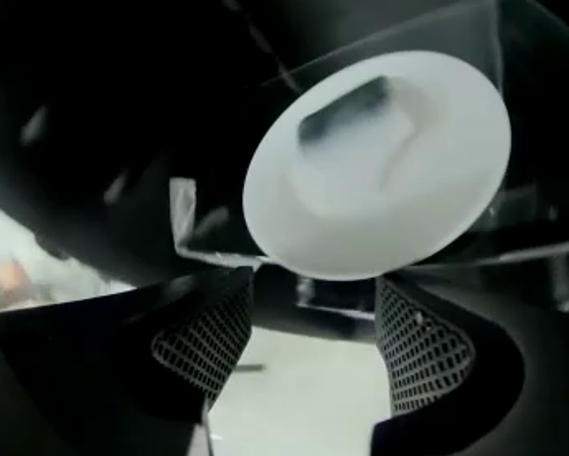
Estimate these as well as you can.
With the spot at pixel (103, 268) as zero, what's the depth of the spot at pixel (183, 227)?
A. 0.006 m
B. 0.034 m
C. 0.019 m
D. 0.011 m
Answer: B. 0.034 m
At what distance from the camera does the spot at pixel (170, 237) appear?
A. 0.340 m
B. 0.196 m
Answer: B. 0.196 m
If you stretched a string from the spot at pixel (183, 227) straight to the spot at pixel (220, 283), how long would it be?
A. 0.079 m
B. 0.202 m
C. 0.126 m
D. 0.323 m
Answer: C. 0.126 m
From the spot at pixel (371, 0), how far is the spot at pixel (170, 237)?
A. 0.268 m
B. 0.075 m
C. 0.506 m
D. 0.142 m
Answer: A. 0.268 m
